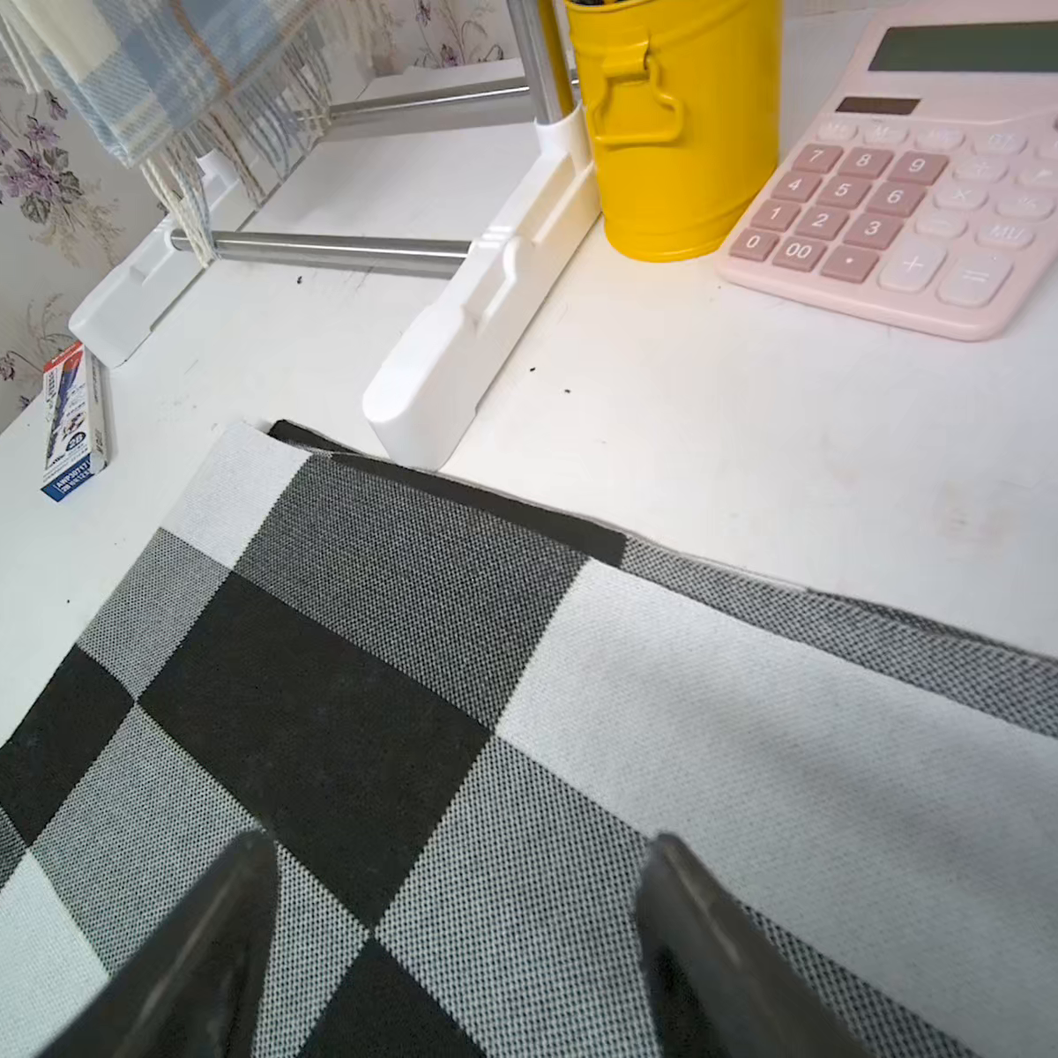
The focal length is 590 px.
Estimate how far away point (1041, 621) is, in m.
0.178
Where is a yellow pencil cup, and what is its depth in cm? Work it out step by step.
Location: (681, 137)
Edge pixels: (588, 131), (778, 131)
Apparent span = 778 - 588 = 190 px
True span ≈ 8.8 cm
Distance = focal length · true span / apparent span = 590 · 8.8 / 190 = 27.3 cm
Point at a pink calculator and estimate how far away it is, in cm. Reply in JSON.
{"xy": [948, 183], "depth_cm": 24.6}
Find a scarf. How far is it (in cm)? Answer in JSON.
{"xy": [417, 715], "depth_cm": 23.5}
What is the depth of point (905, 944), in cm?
15.2
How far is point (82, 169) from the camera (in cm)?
57.8
